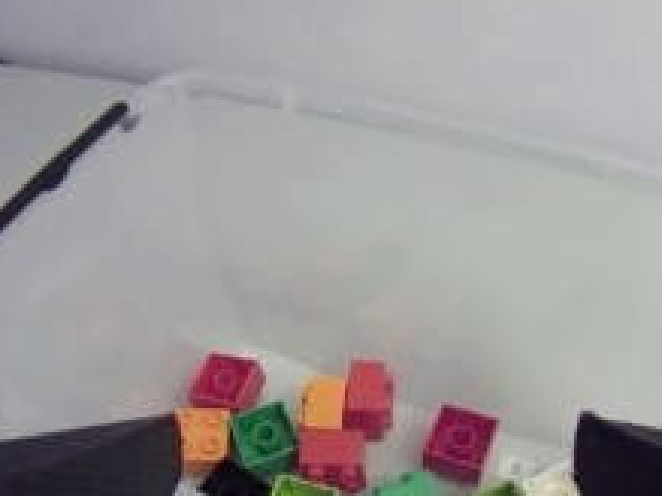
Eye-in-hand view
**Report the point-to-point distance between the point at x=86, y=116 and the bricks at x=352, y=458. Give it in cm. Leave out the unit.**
45.9

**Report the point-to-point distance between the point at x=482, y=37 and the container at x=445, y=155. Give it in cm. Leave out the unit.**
25.4

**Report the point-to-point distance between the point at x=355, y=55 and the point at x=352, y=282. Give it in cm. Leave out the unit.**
27.2

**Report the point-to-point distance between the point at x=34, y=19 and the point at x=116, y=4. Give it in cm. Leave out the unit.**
13.3

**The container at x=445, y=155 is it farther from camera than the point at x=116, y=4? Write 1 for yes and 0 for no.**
0

